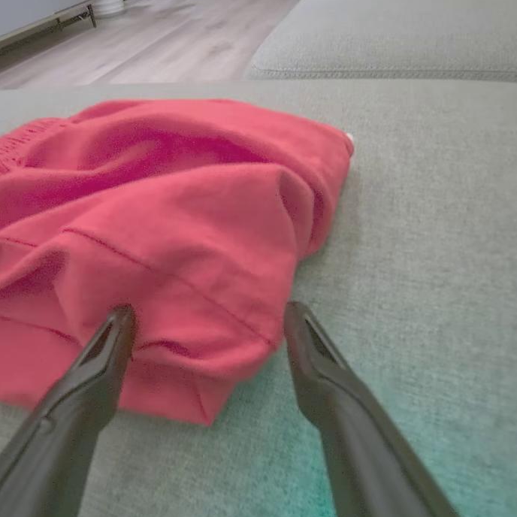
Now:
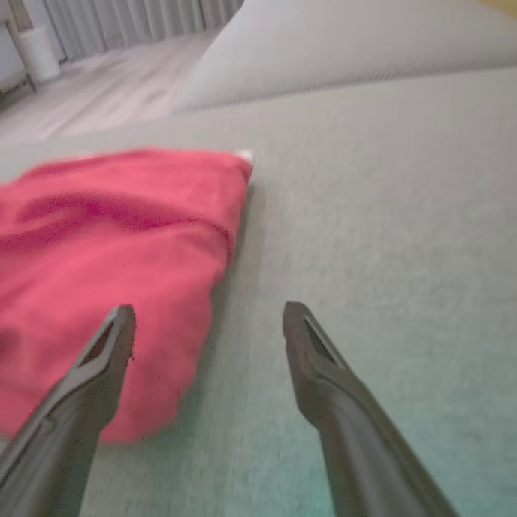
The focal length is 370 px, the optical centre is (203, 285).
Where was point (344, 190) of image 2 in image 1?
[515, 238]
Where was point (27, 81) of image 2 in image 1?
[88, 13]
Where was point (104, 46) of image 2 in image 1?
out of view
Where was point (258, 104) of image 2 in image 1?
[373, 85]
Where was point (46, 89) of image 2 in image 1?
[106, 24]
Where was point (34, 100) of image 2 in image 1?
[93, 35]
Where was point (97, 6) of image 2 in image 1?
out of view
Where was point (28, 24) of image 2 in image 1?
out of view
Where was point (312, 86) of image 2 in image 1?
[422, 70]
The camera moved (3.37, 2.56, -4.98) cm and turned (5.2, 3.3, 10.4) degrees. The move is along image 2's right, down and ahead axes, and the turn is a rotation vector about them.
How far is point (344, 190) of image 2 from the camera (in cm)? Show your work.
Match in image 1: (515, 238)
Lens distortion: too large to triangulate
Depth ≈ 20.2 cm
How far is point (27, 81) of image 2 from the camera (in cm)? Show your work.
Match in image 1: (88, 13)
Lens distortion: too large to triangulate
Depth ≈ 284.8 cm
